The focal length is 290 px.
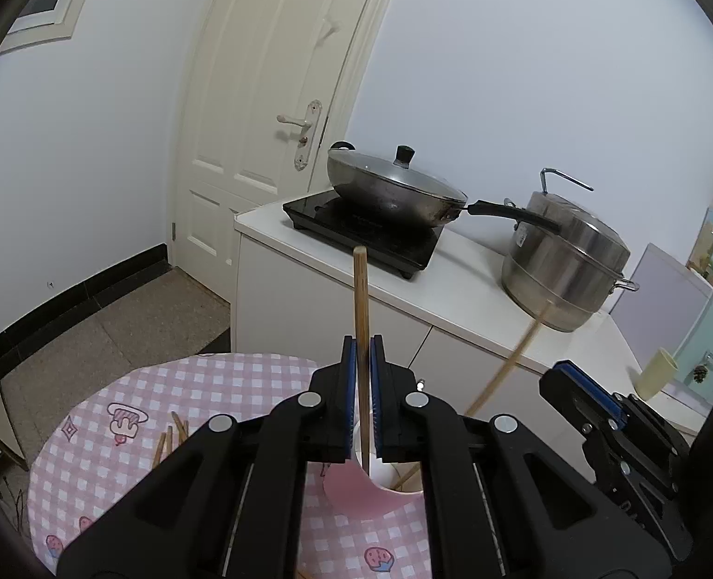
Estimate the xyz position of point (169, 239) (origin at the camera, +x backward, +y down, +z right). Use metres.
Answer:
(-1.393, -0.271, -1.084)

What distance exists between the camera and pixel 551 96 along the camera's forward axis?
0.532m

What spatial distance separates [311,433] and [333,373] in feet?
0.093

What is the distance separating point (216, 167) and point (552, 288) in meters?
1.275

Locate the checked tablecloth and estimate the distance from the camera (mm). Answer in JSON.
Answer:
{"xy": [184, 395], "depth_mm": 264}

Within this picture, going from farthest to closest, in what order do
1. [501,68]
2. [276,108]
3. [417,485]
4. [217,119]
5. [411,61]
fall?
[217,119]
[276,108]
[411,61]
[501,68]
[417,485]

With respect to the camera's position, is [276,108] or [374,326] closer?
[374,326]

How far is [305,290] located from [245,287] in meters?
0.150

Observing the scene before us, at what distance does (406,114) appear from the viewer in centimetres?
72.6

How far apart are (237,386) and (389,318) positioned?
25.1cm

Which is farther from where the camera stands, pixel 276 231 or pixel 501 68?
pixel 501 68

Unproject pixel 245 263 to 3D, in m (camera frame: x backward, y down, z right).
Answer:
(-0.523, -0.048, -0.213)

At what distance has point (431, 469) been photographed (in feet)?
0.185

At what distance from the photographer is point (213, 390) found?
0.283m

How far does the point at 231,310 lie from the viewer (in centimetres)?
60.5

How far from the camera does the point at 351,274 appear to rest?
44.6cm

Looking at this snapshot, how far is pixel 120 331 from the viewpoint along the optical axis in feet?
3.236

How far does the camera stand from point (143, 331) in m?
1.049
